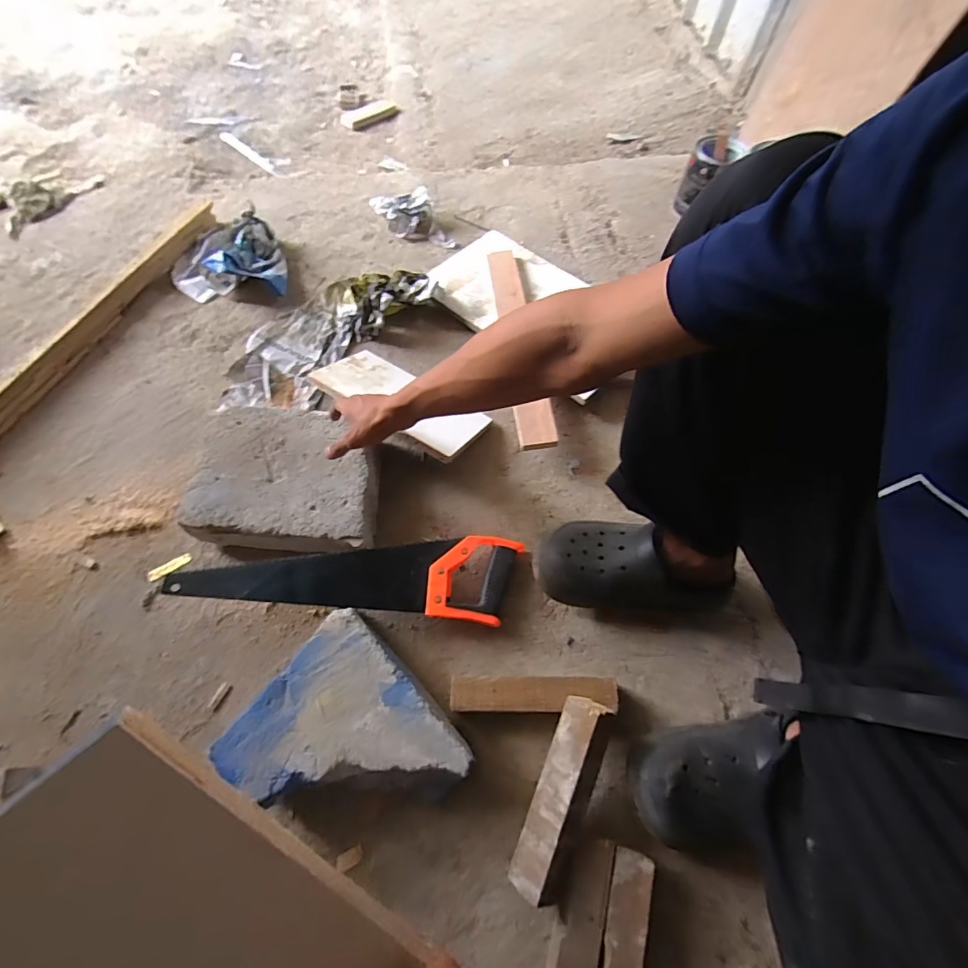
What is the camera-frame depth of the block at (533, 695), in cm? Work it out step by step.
Edges: (450, 694), (618, 694)
Actual size across the view ≈ 20.5 cm
Size in pixels = 618 − 450 = 168 px
Focal length ≈ 450 px
Distance = focal length × actual size / size in pixels = 450 × 20.5 / 168 = 54.9 cm
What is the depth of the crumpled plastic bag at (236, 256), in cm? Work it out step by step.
Edges: (170, 273), (288, 273)
Actual size across the view ≈ 22.8 cm
Size in pixels = 288 − 170 = 118 px
Distance = focal length × actual size / size in pixels = 450 × 22.8 / 118 = 86.9 cm
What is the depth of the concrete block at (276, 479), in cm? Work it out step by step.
Edges: (179, 501), (378, 500)
Actual size across the view ≈ 29.2 cm
Size in pixels = √((378 − 179)² + (501 − 500)²) = 199 px
Distance = focal length × actual size / size in pixels = 450 × 29.2 / 199 = 66.0 cm
